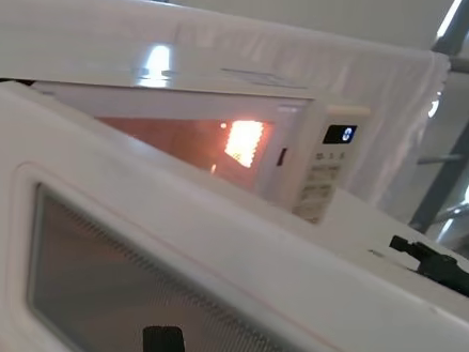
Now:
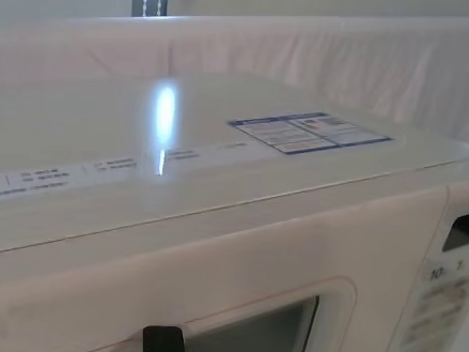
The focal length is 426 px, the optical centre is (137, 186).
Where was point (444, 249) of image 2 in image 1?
[323, 142]
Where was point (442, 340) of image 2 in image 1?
[321, 205]
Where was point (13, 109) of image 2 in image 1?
[96, 43]
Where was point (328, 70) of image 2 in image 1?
[279, 61]
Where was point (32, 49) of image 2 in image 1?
[90, 11]
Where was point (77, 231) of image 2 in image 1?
[167, 87]
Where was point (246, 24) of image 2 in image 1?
[228, 18]
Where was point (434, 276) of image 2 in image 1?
[317, 157]
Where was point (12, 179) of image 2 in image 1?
[124, 69]
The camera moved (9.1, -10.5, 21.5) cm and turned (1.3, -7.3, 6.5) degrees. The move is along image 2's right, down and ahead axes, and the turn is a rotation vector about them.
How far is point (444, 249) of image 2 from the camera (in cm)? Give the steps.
Same point in image 1: (323, 142)
Lens distortion: too large to triangulate
Depth by eye ≈ 24.5 cm
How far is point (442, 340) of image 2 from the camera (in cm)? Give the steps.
Same point in image 1: (321, 205)
Lens distortion: too large to triangulate
Depth by eye ≈ 30.2 cm
